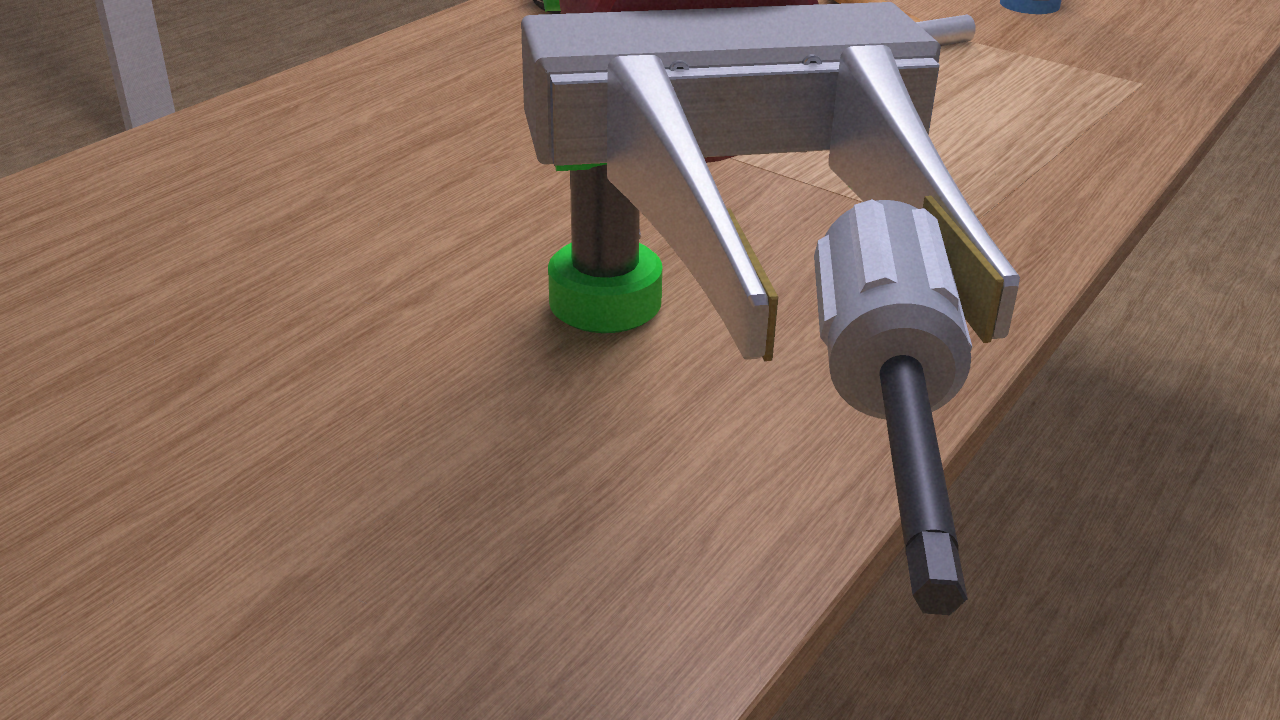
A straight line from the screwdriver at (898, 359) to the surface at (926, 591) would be 54 mm long.
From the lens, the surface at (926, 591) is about 165 mm away.
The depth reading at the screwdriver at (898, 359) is 208 mm.
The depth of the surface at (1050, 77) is 1182 mm.
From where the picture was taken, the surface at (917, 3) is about 1363 mm away.
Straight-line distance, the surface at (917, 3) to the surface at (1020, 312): 649 mm.
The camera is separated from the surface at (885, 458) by 696 mm.
